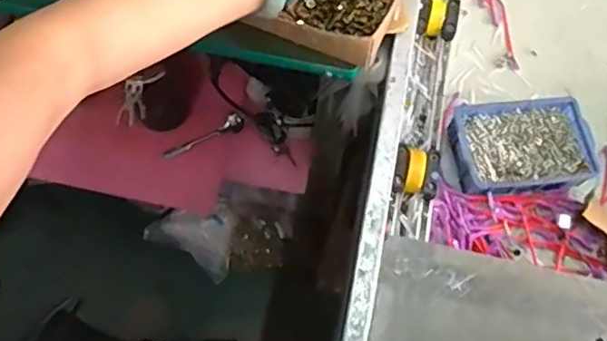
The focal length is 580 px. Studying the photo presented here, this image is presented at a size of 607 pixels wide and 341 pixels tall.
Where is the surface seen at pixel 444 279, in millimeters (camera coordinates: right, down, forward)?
(134, 104, 566)

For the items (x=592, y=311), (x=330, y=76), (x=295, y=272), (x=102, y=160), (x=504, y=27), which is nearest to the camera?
(x=592, y=311)

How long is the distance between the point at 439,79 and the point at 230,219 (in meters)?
0.730

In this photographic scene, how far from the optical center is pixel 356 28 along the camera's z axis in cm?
60.8

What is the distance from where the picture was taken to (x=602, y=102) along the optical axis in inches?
28.24

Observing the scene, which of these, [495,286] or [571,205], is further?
[571,205]

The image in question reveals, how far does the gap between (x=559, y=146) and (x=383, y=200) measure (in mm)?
234

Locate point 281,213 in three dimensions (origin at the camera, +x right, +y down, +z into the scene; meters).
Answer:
(-0.047, 0.090, 1.232)

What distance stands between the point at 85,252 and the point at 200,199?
413mm

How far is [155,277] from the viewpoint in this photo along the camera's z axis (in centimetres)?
129.7

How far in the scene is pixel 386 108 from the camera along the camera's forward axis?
0.622 m

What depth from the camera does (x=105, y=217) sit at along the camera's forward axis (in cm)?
127.7

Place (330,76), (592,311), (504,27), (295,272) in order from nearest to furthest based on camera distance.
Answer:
(592,311), (330,76), (504,27), (295,272)

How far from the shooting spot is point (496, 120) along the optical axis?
2.197 ft

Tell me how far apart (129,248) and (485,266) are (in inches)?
36.12

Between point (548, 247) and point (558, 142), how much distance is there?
0.118 metres

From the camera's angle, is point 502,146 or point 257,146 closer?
point 502,146

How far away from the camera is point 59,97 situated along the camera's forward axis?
35.4cm

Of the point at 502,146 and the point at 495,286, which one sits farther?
the point at 502,146

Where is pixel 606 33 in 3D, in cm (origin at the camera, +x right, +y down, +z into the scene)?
(39.3, -17.9, 74.9)

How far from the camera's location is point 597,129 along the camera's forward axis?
2.324 feet

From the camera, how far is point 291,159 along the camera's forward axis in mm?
1005

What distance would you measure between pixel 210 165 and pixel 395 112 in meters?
0.477
